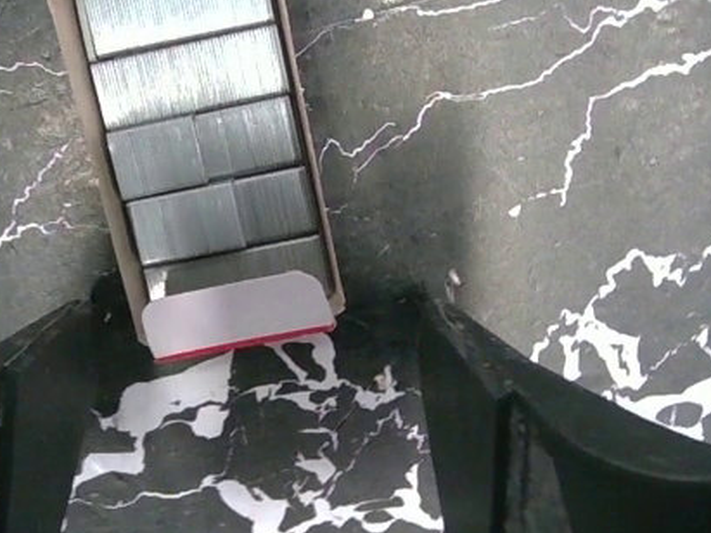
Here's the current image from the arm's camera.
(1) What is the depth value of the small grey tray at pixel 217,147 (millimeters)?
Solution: 141mm
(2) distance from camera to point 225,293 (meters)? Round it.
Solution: 0.14m
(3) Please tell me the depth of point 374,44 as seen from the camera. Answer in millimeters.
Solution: 140mm
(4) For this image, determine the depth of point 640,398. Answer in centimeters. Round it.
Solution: 16cm
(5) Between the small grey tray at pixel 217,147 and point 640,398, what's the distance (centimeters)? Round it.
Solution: 10cm
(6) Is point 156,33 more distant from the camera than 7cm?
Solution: yes
